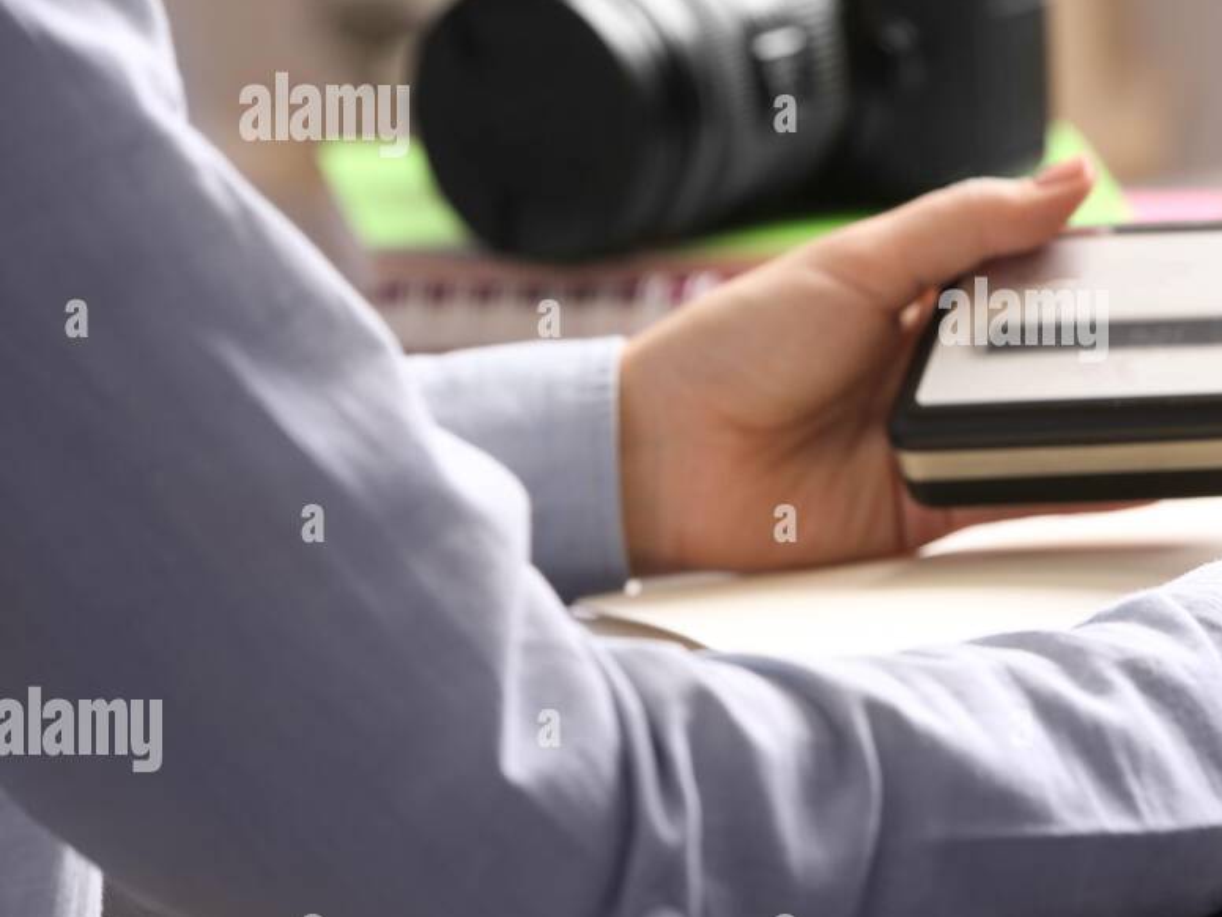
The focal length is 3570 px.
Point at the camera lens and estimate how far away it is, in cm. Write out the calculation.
Location: (632, 84)
Opposite edges: (427, 145), (840, 27)
Apparent size = √((840 - 427)² + (145 - 27)²) = 430 px
True size ≈ 12.3 cm
Distance from the camera = focal length · true size / apparent size = 3570 · 12.3 / 430 = 102.1 cm
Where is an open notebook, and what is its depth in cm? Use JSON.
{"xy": [1133, 563], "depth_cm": 78.7}
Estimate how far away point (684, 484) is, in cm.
82.7
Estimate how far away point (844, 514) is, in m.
0.827
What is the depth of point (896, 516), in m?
0.830
